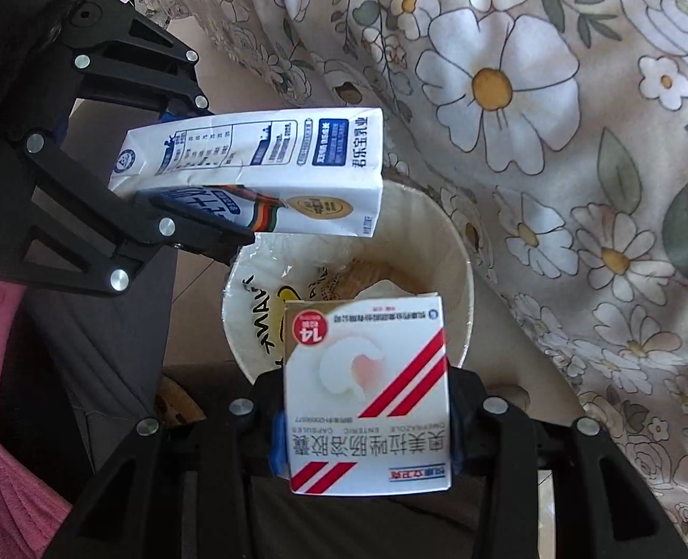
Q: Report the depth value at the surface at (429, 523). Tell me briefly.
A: Roughly 16.7 cm from the viewpoint.
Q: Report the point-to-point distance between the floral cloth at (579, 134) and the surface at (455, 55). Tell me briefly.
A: Best guess: 6.5 cm.
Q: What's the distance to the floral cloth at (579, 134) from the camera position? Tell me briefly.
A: That's 8.7 cm.
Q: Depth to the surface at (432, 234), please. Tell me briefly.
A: It's about 32.7 cm away.
